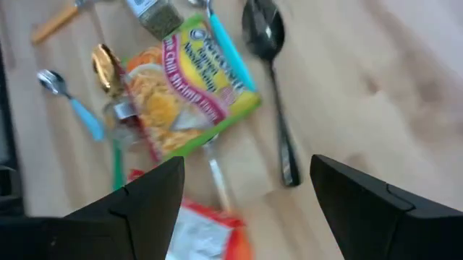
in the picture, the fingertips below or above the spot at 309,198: above
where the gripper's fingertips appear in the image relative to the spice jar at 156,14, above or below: below
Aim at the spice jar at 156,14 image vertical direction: up
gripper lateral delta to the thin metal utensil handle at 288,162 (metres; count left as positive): -0.05
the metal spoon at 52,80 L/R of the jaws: left
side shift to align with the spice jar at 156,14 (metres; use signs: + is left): 0.09
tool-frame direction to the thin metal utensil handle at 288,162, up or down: down
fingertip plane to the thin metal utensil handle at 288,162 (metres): 0.11
